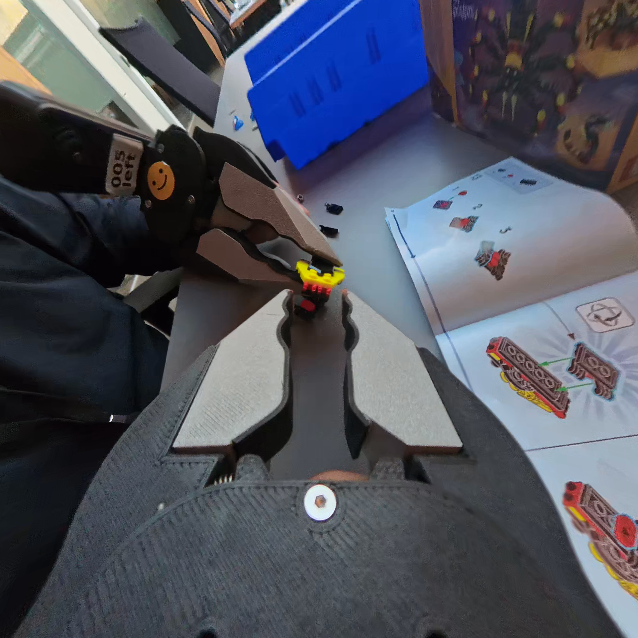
**Question:** For this image, is pixel column 634, row 491 less than 0.24 m away from the camera?
Options: No | Yes
**Answer:** Yes

**Question:** What's the range from the camera to pixel column 131, row 387?
Options: 0.432 m | 0.297 m
**Answer:** 0.297 m

**Question:** For this image, determine the depth of pixel column 59, row 306.
Options: 0.131 m | 0.271 m
**Answer:** 0.271 m

**Question:** the depth at pixel column 629, row 604?
Options: 0.091 m | 0.048 m | 0.013 m | 0.025 m
**Answer:** 0.091 m

**Question:** depth from camera for pixel column 539, row 209
Options: 0.155 m | 0.103 m
**Answer:** 0.155 m

**Question:** Estimate the camera's range to pixel column 135, row 415.
Options: 0.284 m | 0.170 m
**Answer:** 0.284 m

